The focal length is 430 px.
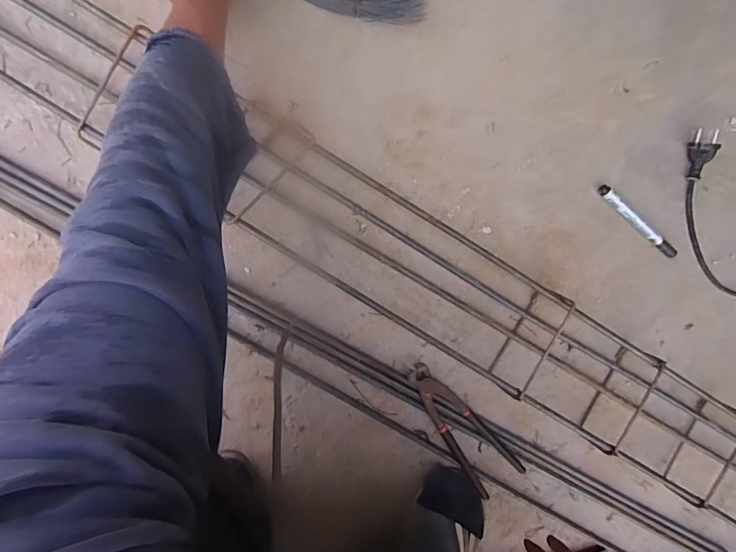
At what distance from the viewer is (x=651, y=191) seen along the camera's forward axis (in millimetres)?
587

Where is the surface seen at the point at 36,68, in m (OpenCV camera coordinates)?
(-0.389, -0.243, 0.504)

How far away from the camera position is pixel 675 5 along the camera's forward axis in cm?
55.9

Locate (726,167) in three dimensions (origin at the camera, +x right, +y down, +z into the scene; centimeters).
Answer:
(49.2, -14.9, 59.1)

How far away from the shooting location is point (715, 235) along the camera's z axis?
0.608 meters

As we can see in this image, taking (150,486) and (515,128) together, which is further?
(515,128)

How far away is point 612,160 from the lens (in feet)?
1.896

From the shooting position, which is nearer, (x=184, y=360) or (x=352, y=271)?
(x=184, y=360)

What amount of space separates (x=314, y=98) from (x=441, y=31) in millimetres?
178

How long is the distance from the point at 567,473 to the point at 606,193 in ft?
1.345

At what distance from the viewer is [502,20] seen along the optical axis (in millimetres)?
544

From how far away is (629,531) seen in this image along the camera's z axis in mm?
666

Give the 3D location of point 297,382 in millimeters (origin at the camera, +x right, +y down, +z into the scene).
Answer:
(-95, 144, 584)

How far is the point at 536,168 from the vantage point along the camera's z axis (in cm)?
57.4

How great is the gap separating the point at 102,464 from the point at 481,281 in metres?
0.497

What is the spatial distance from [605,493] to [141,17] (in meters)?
0.897

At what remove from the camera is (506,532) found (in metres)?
0.650

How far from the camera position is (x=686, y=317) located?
62.4 centimetres

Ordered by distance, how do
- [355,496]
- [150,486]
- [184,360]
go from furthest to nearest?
[355,496] → [184,360] → [150,486]

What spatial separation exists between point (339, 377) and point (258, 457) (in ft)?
0.529

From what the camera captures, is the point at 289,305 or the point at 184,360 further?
the point at 289,305

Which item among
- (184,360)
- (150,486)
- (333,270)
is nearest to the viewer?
(150,486)

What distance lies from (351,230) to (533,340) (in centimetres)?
30.0
